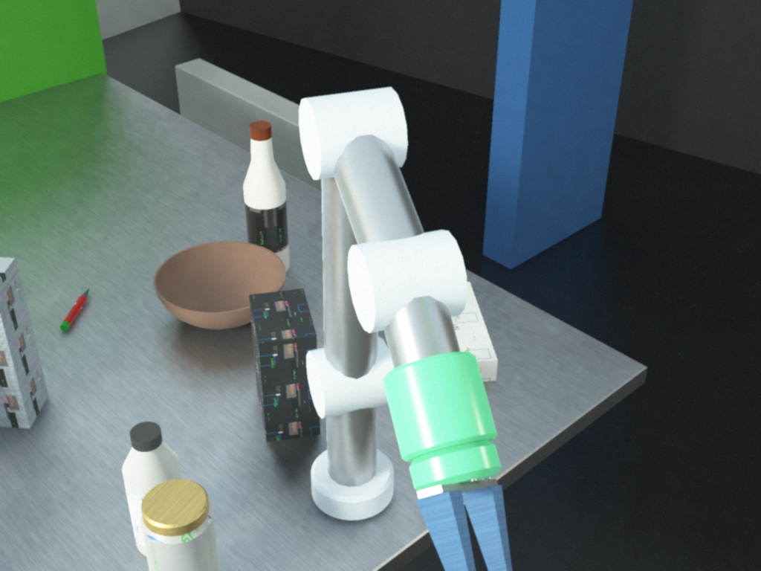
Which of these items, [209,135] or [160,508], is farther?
[209,135]

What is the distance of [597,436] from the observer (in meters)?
2.228

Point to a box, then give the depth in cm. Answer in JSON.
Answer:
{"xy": [284, 363], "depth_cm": 111.6}

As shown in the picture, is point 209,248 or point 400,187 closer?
point 400,187

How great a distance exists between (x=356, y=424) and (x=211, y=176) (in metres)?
0.832

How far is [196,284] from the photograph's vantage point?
4.684 ft

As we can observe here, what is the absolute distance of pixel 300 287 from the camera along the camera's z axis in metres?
1.448

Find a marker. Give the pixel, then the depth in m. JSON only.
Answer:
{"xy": [74, 311], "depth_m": 1.377}

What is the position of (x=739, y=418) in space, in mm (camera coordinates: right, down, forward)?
(826, 307, 2278)

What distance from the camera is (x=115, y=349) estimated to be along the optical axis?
1324 mm

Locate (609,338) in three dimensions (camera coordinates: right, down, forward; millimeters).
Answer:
(584, 136, 2529)

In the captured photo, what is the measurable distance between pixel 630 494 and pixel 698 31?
1746mm

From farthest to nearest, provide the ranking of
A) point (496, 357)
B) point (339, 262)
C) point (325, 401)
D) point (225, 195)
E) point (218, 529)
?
point (225, 195) → point (496, 357) → point (218, 529) → point (325, 401) → point (339, 262)

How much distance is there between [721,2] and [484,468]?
109.24 inches

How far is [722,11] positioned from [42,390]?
2.601m

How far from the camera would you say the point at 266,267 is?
142.7 centimetres

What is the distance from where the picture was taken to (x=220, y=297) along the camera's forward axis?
141.9 centimetres

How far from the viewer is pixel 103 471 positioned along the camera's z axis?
3.722 ft

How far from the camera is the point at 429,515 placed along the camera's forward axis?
687 mm
